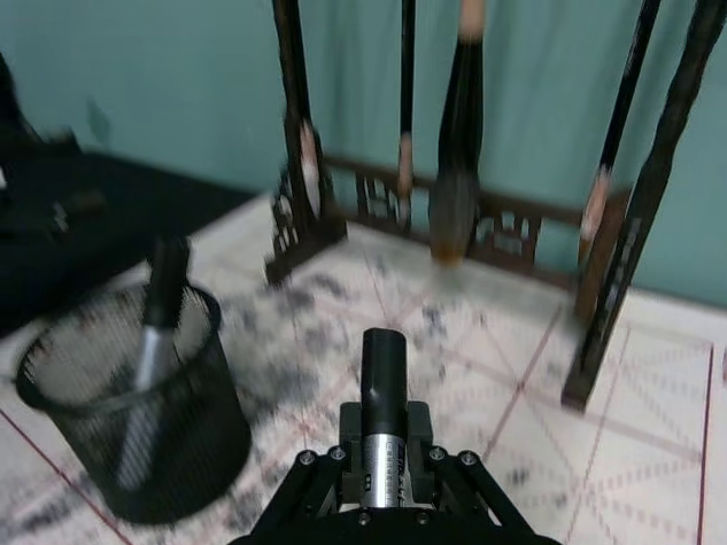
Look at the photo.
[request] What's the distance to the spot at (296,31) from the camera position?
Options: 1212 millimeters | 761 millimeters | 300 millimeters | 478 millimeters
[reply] 300 millimeters
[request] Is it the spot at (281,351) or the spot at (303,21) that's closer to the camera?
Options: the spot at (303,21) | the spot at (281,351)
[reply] the spot at (281,351)
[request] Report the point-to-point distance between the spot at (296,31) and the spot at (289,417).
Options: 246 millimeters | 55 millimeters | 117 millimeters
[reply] 246 millimeters
